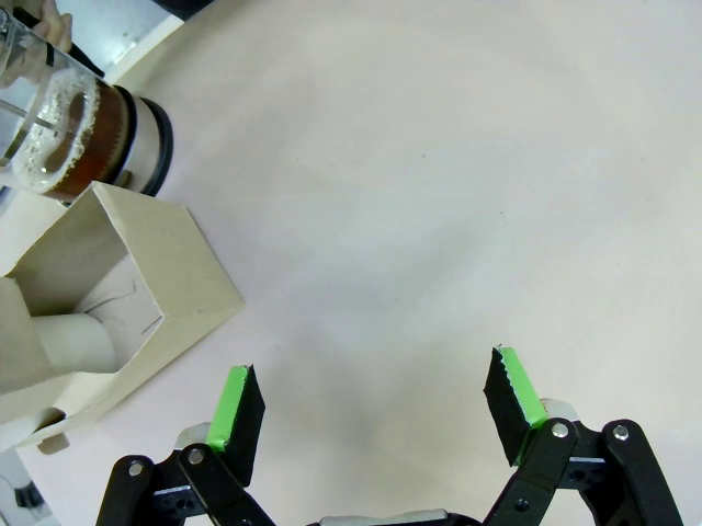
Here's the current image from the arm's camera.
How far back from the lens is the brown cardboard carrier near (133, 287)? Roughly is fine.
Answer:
27 cm.
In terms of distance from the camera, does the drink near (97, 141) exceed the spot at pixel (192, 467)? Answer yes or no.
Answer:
Yes.
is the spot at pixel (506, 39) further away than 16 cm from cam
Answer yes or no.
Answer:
Yes.
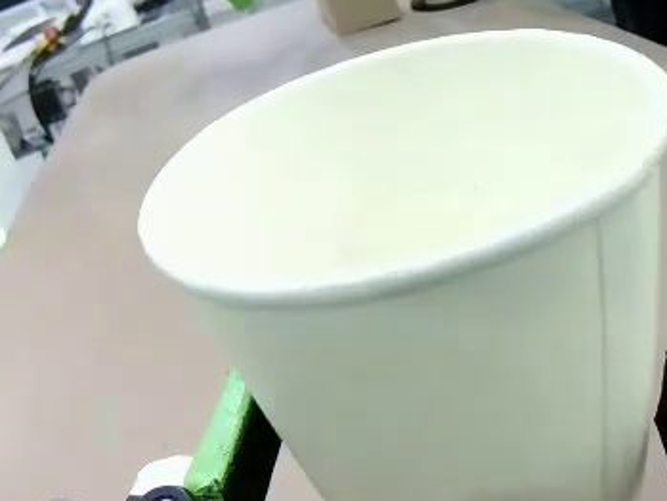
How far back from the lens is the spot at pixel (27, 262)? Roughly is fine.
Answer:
54 cm.
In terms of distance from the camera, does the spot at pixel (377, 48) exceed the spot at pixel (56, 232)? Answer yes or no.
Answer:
Yes.
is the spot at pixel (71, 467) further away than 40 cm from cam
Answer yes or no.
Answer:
No.
